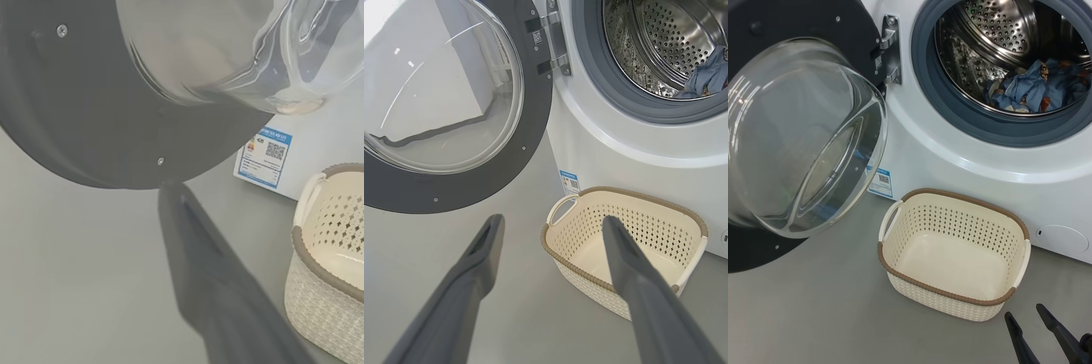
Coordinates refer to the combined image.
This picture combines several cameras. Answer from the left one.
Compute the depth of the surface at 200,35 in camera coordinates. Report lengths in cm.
Roughly 27.3 centimetres
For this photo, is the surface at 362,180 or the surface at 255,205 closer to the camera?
The surface at 362,180
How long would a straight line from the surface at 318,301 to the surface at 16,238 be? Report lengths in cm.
Roughly 40.0 centimetres
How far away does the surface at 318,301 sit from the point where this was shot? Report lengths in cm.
Roughly 53.9 centimetres
